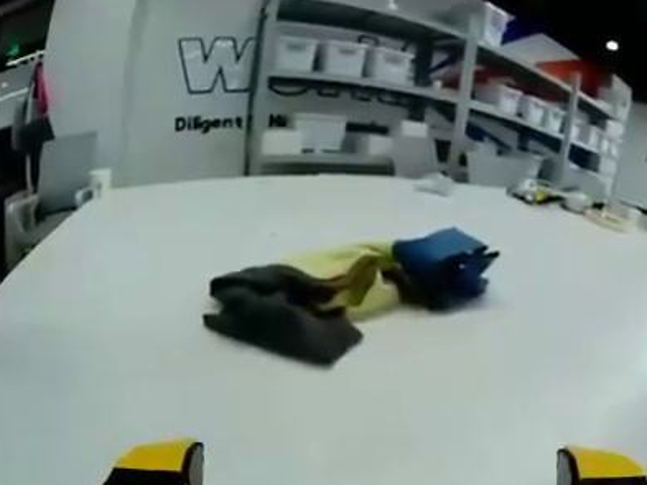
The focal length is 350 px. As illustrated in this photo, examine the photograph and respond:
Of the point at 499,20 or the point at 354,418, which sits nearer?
the point at 354,418

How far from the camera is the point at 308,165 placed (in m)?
2.729

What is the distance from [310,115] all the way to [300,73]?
0.390 meters

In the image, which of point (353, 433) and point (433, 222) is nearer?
point (353, 433)

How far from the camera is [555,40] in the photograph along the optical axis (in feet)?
10.452

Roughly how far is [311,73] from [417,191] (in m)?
1.369

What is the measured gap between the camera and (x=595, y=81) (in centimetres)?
357.0

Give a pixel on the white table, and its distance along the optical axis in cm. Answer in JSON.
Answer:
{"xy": [389, 462], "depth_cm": 18.6}

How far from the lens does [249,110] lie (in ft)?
8.496

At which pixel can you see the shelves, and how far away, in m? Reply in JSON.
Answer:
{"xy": [389, 87], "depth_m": 2.201}

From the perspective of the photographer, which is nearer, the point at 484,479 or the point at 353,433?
the point at 484,479

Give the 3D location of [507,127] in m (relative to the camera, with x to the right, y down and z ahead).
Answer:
(1.963, -1.357, 3.350)

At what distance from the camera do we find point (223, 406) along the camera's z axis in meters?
0.229

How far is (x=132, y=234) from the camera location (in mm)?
576

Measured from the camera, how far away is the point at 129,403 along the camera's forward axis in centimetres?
22.0

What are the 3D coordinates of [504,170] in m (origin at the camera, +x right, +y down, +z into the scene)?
(0.877, -0.389, 1.550)

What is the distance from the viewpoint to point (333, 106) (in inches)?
109.45

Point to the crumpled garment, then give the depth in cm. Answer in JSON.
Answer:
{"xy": [339, 290], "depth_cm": 34.9}

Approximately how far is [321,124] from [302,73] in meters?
0.471

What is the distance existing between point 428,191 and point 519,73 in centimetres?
275.9
